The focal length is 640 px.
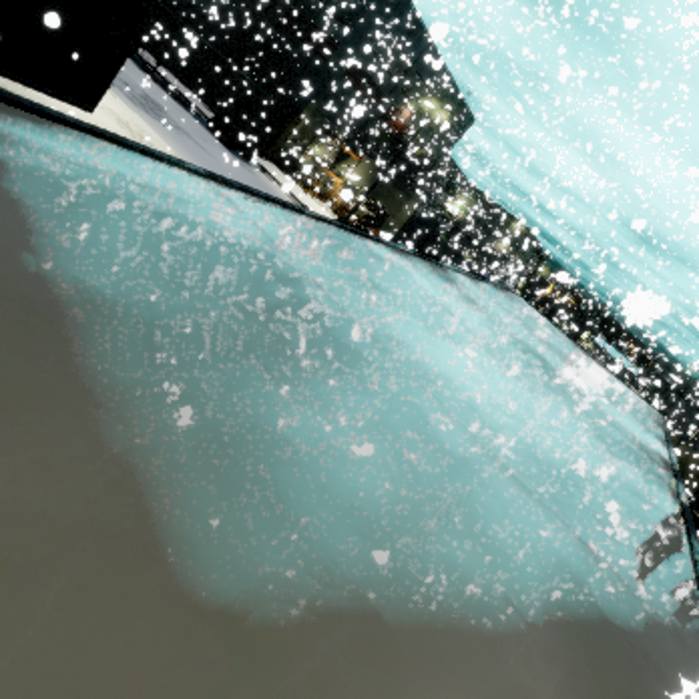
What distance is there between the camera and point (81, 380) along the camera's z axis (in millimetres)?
1117

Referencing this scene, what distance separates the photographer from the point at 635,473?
3947 millimetres

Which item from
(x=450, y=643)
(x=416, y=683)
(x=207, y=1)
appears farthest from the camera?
(x=207, y=1)

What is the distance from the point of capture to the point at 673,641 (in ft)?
6.62

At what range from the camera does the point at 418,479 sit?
1.73 m

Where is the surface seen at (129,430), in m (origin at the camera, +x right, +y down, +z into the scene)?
(-0.37, 0.13, 1.10)

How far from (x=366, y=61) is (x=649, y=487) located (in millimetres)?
46234

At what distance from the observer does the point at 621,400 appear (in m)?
7.01

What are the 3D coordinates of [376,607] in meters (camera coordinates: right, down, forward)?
(0.05, 0.44, 1.17)

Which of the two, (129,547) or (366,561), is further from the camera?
(366,561)

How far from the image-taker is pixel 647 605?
2.13 m

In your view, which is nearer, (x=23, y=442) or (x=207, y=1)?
(x=23, y=442)

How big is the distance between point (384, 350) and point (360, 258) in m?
1.35

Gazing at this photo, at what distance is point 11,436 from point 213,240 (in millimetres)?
1380

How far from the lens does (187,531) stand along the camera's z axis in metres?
1.00

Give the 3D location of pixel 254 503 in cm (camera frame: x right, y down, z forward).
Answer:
(-17, 27, 117)

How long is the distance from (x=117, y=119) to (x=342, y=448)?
22117 millimetres

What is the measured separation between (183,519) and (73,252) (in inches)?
29.8

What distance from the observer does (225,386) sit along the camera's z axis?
1436mm

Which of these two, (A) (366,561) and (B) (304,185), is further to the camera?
(B) (304,185)

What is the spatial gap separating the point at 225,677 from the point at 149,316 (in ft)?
2.75

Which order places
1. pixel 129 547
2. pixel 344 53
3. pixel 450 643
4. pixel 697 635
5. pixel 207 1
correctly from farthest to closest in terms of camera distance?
pixel 207 1 > pixel 344 53 > pixel 697 635 > pixel 450 643 > pixel 129 547

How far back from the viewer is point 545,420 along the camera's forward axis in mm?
3431
